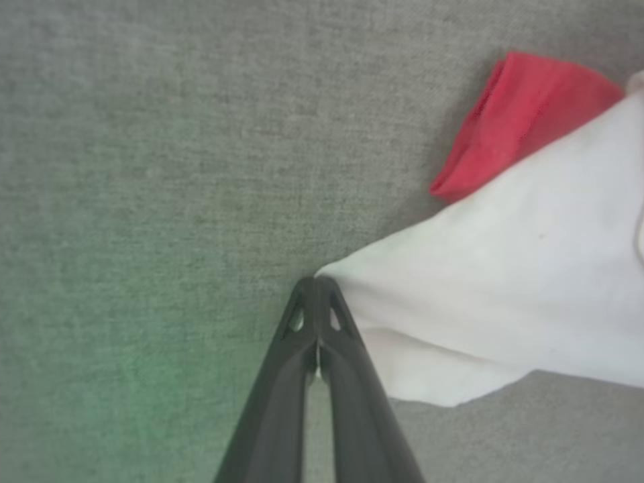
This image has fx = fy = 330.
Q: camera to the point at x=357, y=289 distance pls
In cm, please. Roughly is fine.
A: 9 cm from the camera.
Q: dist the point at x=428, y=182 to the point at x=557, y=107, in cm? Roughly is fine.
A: Roughly 4 cm in a straight line.
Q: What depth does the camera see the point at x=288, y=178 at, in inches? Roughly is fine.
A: Looks like 3 in.
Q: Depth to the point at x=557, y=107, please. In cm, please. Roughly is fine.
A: Roughly 9 cm from the viewpoint.
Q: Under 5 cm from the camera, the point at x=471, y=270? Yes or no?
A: no
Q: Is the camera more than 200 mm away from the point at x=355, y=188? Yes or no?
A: no
